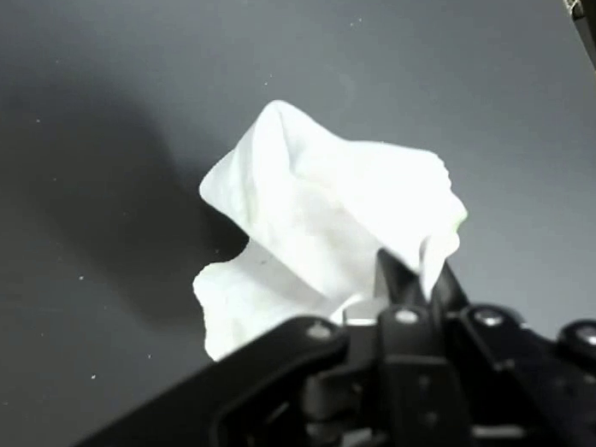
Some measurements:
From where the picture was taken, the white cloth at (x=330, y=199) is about 18.0 cm away.
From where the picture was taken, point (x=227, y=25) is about 31.8 cm away.
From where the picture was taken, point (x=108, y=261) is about 32.6 cm away.
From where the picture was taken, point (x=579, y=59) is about 39.5 cm away.
